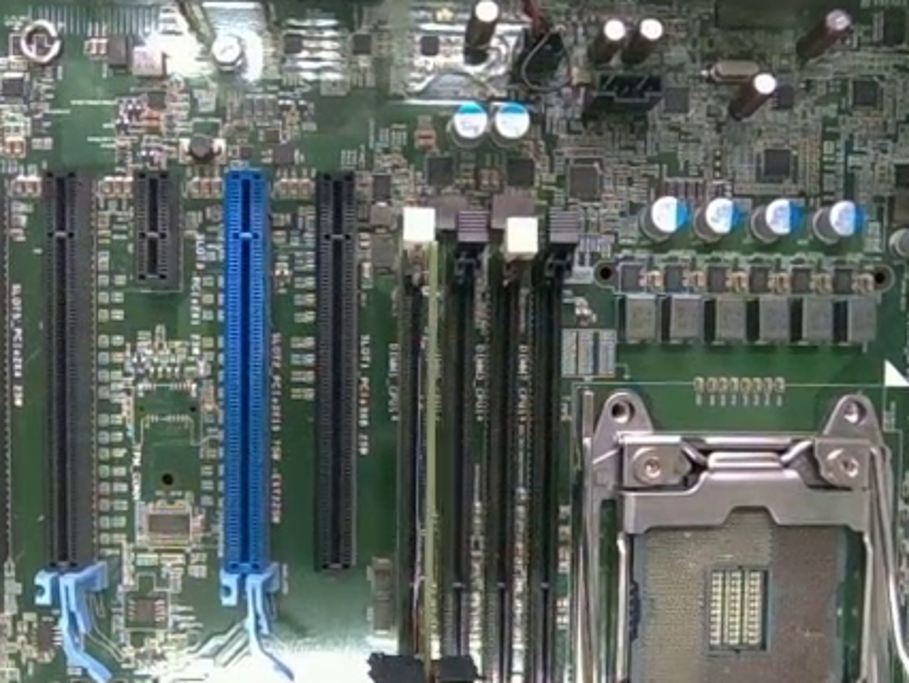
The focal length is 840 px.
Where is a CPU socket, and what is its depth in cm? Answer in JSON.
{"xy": [741, 615], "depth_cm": 20.0}
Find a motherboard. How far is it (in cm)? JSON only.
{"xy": [248, 346], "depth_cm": 19.5}
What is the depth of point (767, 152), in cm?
19.9
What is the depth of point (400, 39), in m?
0.196
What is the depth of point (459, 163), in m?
0.197
